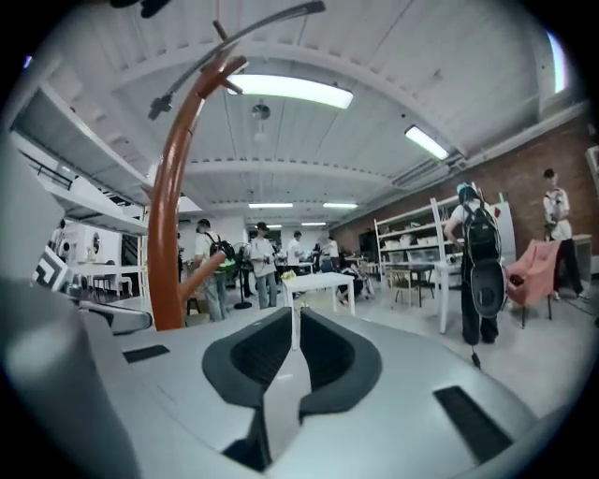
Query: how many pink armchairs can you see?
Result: there's one pink armchair.
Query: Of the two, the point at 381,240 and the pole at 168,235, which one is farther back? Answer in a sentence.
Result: The point at 381,240 is the more distant one.
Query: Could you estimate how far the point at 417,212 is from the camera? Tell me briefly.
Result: Approximately 311 cm.
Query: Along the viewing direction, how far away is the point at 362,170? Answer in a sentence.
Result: I'd say 314 cm.
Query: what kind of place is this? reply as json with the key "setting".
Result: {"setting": "a large indoor room with tables, shelves and several people"}
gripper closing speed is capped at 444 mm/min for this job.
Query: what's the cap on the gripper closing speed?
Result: the gripper closing speed is capped at 444 mm/min.
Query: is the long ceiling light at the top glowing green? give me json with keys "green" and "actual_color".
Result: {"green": false, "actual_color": "white"}
